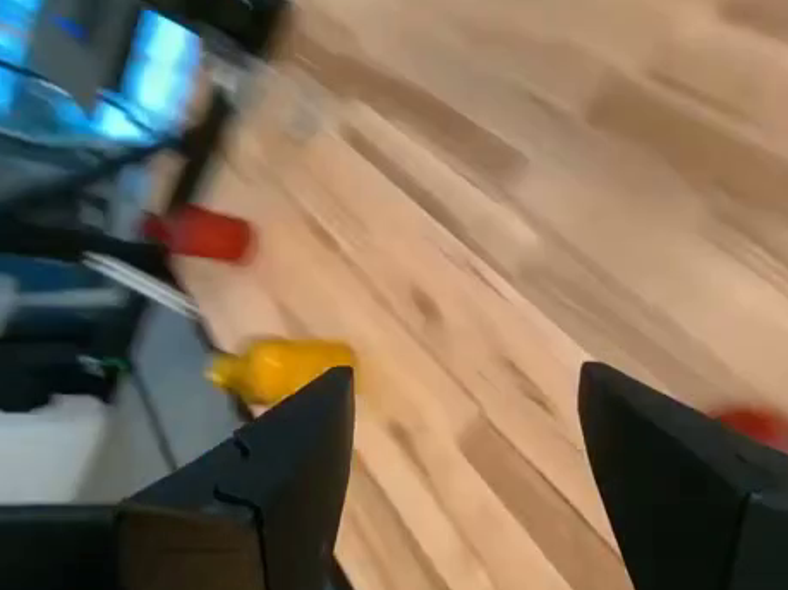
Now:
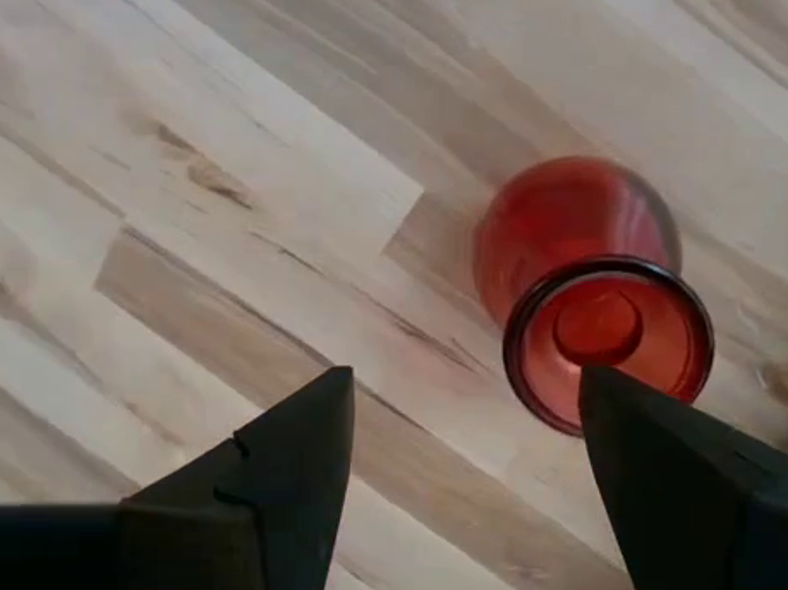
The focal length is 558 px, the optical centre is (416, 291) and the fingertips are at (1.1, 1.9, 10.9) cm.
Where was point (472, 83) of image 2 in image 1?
[693, 359]
